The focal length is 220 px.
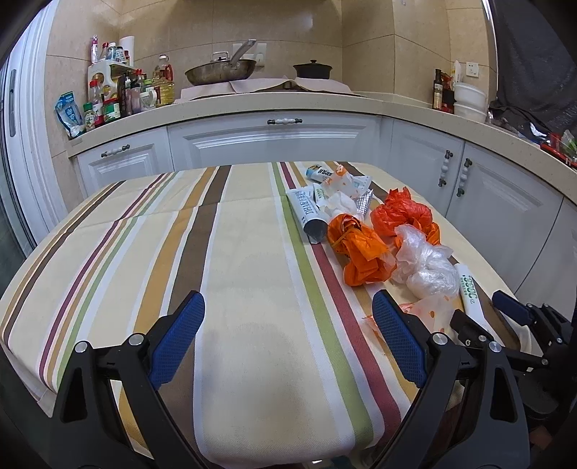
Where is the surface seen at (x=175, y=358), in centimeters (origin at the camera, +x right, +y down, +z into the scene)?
(-4.9, 5.3, 7.5)

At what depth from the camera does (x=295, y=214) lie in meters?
0.274

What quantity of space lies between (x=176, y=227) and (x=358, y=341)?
0.256 m

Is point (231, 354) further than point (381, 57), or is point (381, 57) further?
point (381, 57)

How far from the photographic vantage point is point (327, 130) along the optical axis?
0.733 m

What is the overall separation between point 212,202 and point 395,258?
27.5 cm

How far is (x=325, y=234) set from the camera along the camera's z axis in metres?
0.240

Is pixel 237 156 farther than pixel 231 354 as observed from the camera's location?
Yes

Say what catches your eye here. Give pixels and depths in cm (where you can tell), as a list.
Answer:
- dotted wrapper [432, 314]: 12.6 cm
- clear bag [425, 267]
- orange bag [360, 252]: 16.4 cm
- white tube [308, 213]: 24.1 cm

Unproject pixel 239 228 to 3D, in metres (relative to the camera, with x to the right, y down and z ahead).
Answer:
(-0.061, -0.007, 0.270)

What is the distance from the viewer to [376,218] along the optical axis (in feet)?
0.740

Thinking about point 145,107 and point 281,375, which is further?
point 145,107

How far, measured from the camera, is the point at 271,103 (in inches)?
24.30

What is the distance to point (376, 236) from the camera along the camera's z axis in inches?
7.94

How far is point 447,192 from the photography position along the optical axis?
1.811 feet

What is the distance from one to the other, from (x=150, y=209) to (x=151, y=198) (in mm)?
46

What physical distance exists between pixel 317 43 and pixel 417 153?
934 millimetres

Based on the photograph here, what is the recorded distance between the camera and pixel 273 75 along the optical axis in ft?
3.310
